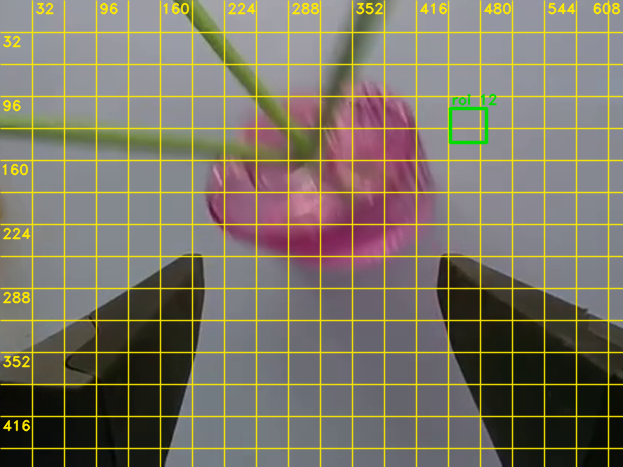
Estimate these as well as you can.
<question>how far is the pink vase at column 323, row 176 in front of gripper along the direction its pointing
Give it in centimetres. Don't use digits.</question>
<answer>Three centimetres</answer>
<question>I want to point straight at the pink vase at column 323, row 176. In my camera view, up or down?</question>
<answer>Up</answer>
